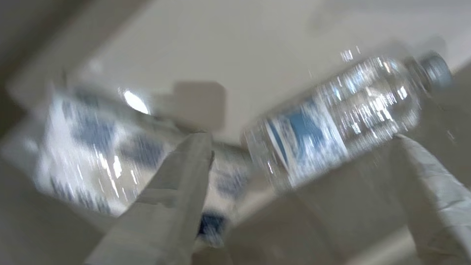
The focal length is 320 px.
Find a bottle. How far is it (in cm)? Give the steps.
Pixel: (362, 108)
Edges: (254, 162), (446, 64)
Size in the image = sqrt((446 - 254)^2 + (162 - 64)^2) = 216 px
Real size ≈ 19.3 cm
Depth = focal length * real size / size in the image = 320 * 19.3 / 216 = 28.6 cm
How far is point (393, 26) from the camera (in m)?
0.324
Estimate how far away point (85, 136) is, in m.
0.293
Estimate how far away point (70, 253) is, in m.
0.326
